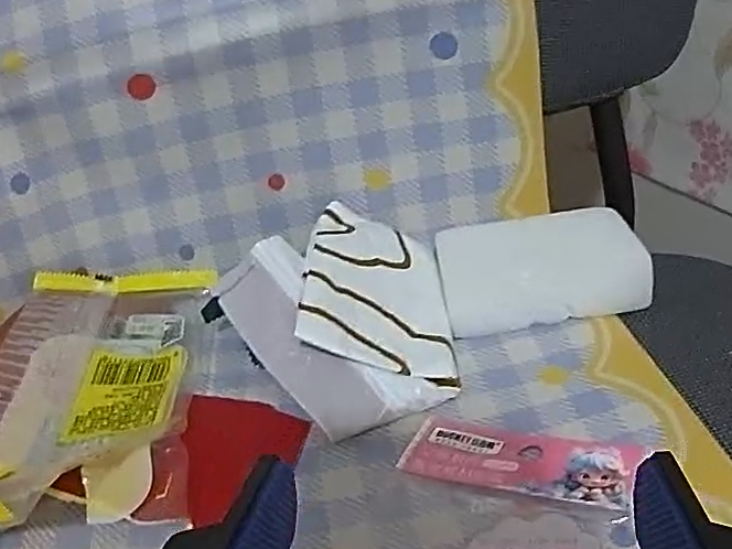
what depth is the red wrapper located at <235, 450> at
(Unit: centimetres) 25.7 cm
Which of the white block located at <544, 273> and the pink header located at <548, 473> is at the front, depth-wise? The pink header
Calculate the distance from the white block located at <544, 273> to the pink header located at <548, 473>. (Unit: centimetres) 11.5 cm
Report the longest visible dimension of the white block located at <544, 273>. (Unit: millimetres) 103 mm
